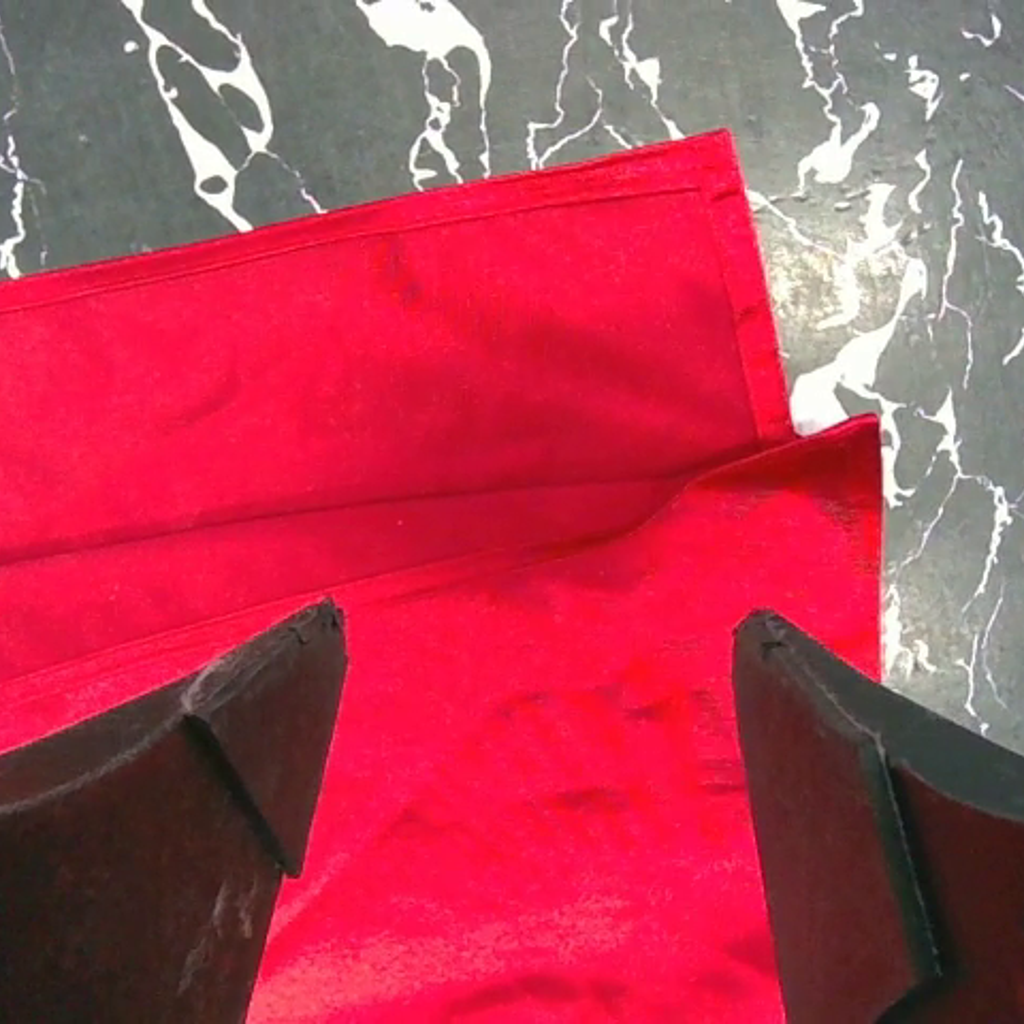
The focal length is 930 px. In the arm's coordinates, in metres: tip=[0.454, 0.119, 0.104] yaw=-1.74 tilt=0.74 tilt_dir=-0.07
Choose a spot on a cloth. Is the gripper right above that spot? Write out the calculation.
Cloth: pixel (417, 406)
Going straight down, the gripper lands at: (576, 543)
Offset right in the image ~ -0.039 m
Offset up in the image ~ 0.035 m
Image right, in the arm's axes = (cos(yaw), sin(yaw)) = (cos(-1.74), sin(-1.74)) = (-0.168, -0.986)
Image up, in the arm's axes = (-sin(yaw), cos(yaw)) = (0.986, -0.168)
Move = offset right * image right + offset up * image up = -0.039 * (-0.168, -0.986) + 0.035 * (0.986, -0.168) = (0.041, 0.033) m
New position = tip + move = (0.454, 0.119) + (0.041, 0.033) = (0.495, 0.152) m
Distance to move = sqrt(0.041**2 + 0.033**2) = 0.053 m
Lined up (within 0.02 m)? 0.053 >= 0.02, so no
